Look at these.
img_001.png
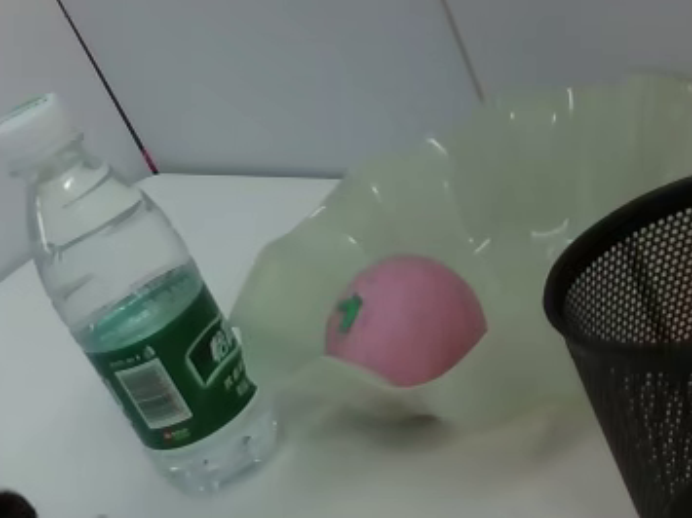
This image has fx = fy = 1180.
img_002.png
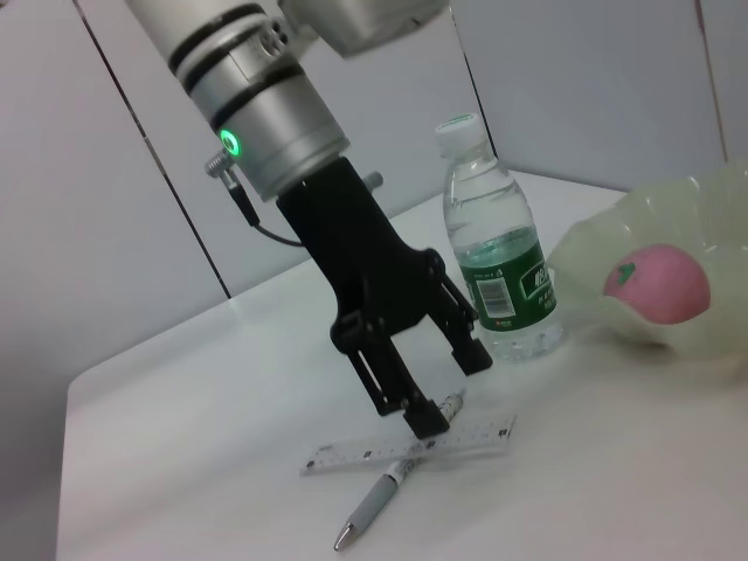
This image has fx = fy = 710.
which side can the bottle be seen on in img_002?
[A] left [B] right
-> B
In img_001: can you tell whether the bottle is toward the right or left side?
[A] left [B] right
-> A
